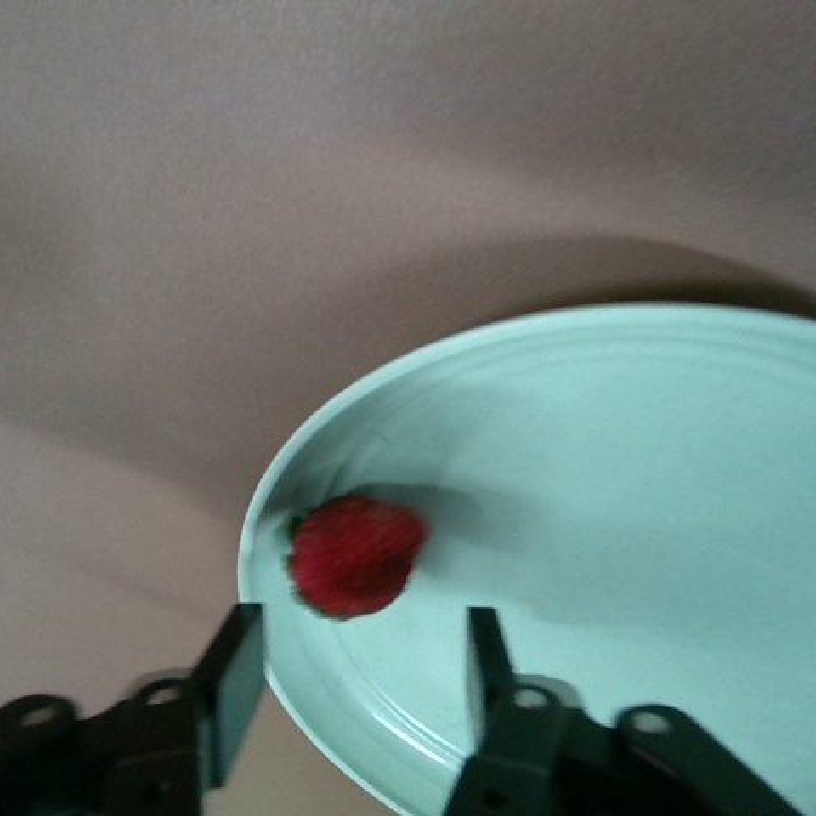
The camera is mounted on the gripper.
- L/R of the pale mint plate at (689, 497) w.r.t. gripper: right
- gripper-frame in-plane TCP move to the red strawberry (mm; positive means right and down): (-1, -32)
- the pale mint plate vertical offset from gripper line, gripper frame (mm; use signs: + is down): -45
